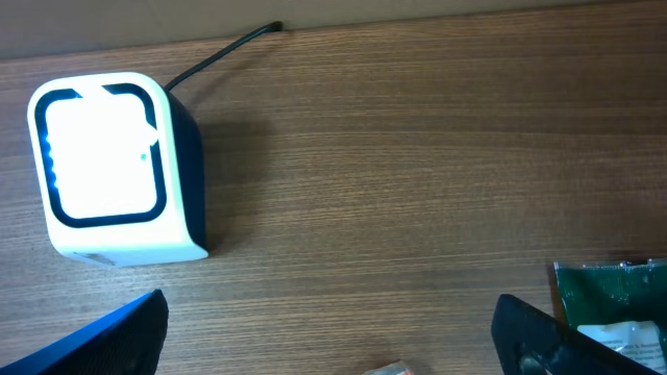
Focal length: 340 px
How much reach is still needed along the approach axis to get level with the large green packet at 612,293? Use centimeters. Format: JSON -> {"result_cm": 12.3}
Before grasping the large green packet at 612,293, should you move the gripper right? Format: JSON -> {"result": true}
